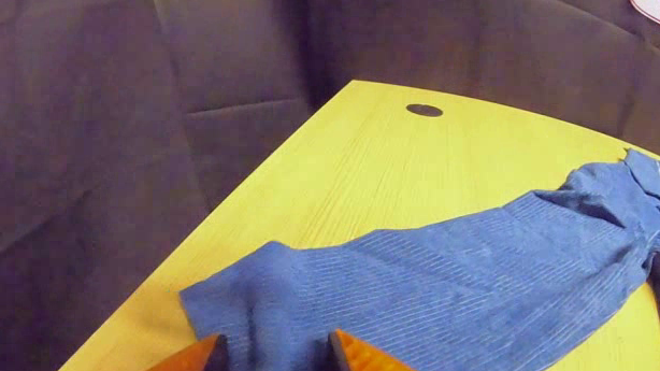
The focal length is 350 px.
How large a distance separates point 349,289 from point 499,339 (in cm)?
8.9

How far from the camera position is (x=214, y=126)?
699 mm

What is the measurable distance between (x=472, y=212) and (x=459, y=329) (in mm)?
132

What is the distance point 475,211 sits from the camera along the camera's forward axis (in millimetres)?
266

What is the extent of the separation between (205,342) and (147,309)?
0.063 metres

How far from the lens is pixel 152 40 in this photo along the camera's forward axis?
1.771ft

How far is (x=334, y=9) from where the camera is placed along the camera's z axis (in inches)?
23.33

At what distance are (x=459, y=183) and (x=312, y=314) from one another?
0.688ft

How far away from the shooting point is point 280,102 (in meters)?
0.718

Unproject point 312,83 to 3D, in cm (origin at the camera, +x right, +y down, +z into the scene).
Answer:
(-3.2, -25.1, 71.6)

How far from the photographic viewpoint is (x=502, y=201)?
284 mm

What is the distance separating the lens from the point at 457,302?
0.564 ft

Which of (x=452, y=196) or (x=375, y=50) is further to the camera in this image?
(x=375, y=50)

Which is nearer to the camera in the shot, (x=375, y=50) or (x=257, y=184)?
(x=257, y=184)

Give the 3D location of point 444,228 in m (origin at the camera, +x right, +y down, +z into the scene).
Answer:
(0.082, 0.032, 0.233)

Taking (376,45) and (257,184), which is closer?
(257,184)

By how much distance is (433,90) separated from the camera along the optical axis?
0.637 metres

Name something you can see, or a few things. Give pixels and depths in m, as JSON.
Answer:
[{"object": "soft blue corduroy shirt", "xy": [446, 290], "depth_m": 0.180}, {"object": "yellow wooden bench", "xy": [359, 160], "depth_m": 0.336}]
